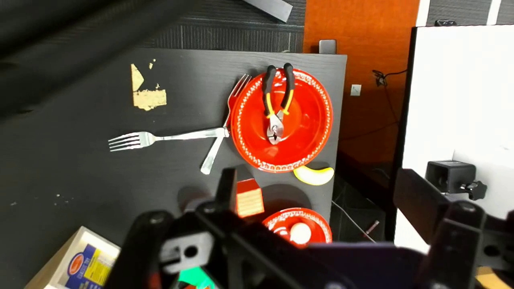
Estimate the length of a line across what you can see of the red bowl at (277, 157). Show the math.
Physical size ≈ 18.0 cm
Opposite edges: (231, 128), (332, 114)
Size in pixels = √((332 − 231)² + (128 − 114)²) = 102 px
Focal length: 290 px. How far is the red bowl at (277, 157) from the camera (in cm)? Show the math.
Distance = focal length × physical size / size in pixels = 290 × 18.0 / 102 = 51.2 cm
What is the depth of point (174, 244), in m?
0.108
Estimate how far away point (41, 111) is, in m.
0.440
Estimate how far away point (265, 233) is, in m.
0.093
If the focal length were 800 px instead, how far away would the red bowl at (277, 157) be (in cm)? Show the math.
Distance = focal length × physical size / size in pixels = 800 × 18.0 / 102 = 141.2 cm
